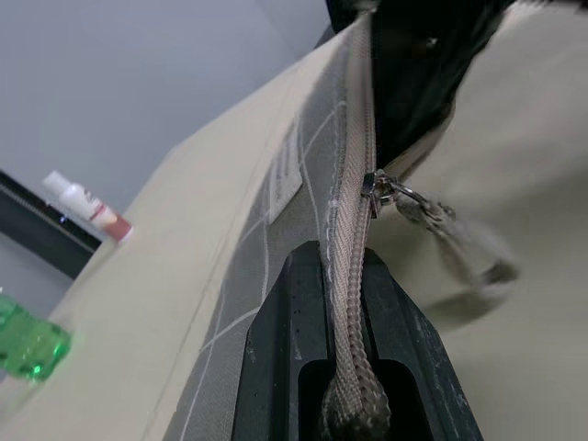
[request] Taking the zipper tape seen at <344, 267> as the reference, how far behind it is pixel <45, 224> in depth? Measure in inches. No need to be exact.
[reply] 29
[request] How far away from the viewer does pixel <309, 308> sit? Measure in inches. No need to be exact.
[reply] 3
[request] what depth is pixel <261, 325> at
Measure in inches. No need to be exact.
[reply] 3
[request] Distance of pixel <253, 362> relative to the zipper tape seen at <344, 267>? Measure in inches. No need to be exact.
[reply] 1
[request] Judging from the image, how far is pixel <45, 224> from pixel <309, 308>? Measure in inches. No need to be exact.
[reply] 37
